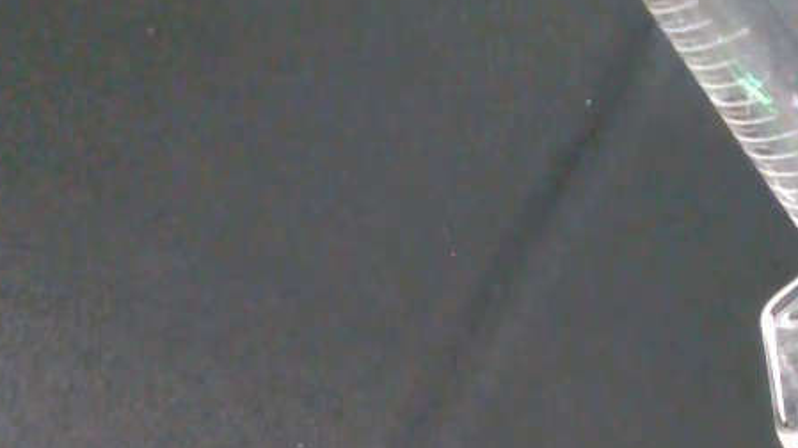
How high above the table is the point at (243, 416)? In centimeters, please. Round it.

0 cm

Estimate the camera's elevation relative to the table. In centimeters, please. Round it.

28 cm

